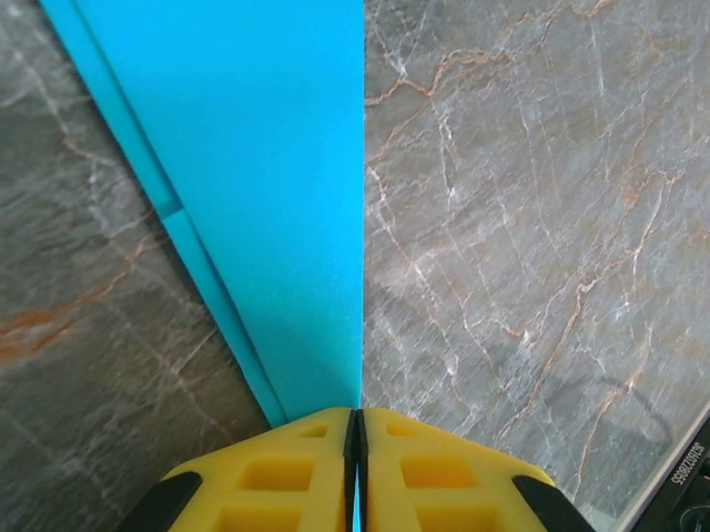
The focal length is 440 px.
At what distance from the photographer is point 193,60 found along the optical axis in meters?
0.063

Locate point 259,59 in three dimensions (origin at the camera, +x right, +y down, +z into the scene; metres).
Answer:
(-0.014, -0.033, 0.069)

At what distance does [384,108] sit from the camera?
0.089 meters

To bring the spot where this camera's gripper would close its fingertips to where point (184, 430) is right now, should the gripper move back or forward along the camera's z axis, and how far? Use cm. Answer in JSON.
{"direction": "back", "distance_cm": 2.0}

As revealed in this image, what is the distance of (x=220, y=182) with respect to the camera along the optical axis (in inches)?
2.69

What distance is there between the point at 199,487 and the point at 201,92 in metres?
0.057

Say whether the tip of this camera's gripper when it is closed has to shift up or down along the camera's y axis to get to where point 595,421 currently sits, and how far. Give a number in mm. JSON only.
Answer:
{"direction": "down", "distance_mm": 31}

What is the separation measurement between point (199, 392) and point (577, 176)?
0.130m

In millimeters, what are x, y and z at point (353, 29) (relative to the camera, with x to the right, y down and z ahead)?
(1, -43, 79)

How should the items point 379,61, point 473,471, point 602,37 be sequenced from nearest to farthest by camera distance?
point 473,471 → point 379,61 → point 602,37

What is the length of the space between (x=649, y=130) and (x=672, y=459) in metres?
0.221

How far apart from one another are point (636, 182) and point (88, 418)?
7.57 inches

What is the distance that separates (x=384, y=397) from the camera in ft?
0.336

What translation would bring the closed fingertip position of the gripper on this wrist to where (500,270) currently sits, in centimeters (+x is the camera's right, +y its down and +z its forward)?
(4.1, -3.4, 2.9)

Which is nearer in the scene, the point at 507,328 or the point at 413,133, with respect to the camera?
the point at 413,133

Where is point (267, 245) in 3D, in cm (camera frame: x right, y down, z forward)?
(-1.4, -0.4, 7.5)

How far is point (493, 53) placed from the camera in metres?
0.106

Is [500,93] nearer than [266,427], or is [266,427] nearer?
[266,427]

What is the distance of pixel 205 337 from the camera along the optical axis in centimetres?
7.3

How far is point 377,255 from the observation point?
94 millimetres

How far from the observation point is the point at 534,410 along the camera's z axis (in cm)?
14.8

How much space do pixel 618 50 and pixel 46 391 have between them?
180mm

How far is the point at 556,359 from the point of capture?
0.153 m

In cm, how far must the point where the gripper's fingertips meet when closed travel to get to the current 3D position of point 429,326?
3.1

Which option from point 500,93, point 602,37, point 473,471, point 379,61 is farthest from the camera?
point 602,37

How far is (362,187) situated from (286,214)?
0.69 inches

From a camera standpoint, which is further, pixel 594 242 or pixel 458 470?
pixel 594 242
